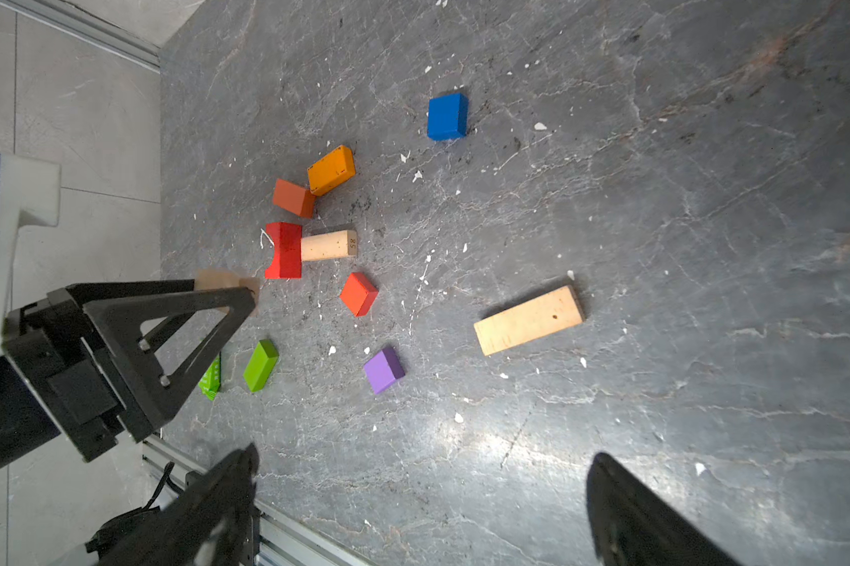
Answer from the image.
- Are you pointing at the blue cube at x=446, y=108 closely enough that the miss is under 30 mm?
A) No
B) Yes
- A
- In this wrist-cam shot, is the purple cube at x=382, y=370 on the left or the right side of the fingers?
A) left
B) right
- A
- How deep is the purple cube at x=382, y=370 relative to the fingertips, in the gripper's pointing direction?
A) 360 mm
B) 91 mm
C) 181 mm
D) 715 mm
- C
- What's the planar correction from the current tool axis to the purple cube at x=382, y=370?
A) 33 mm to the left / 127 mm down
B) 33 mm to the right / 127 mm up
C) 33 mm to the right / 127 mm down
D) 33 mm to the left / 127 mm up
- A
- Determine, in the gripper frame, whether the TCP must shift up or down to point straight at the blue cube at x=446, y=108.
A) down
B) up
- B
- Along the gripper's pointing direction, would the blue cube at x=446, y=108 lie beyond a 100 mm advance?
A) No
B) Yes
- B
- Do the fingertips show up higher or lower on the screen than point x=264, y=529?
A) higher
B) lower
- A
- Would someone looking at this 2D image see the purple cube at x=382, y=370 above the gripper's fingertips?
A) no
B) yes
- B
